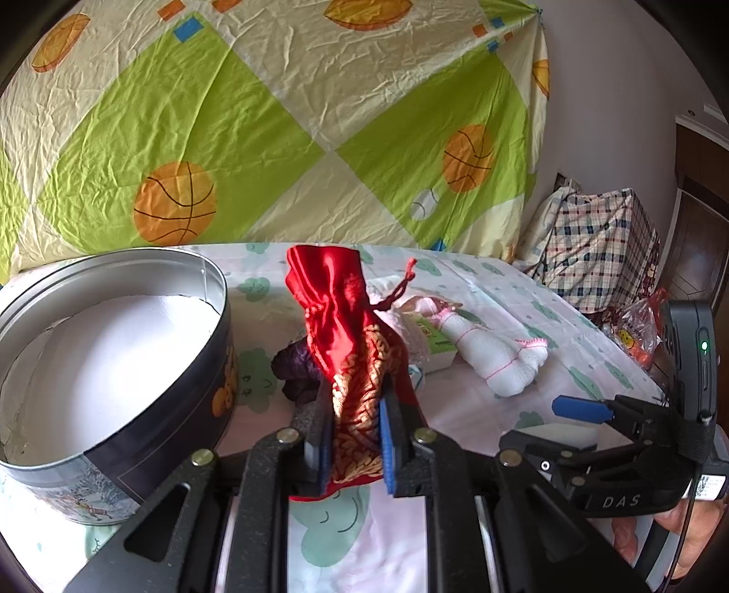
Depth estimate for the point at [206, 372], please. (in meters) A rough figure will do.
0.13
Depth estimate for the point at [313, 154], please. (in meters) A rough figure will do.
0.39
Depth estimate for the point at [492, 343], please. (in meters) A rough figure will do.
0.23
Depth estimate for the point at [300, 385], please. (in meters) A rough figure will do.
0.18
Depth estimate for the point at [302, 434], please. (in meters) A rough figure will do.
0.07
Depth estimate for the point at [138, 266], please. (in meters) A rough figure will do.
0.24
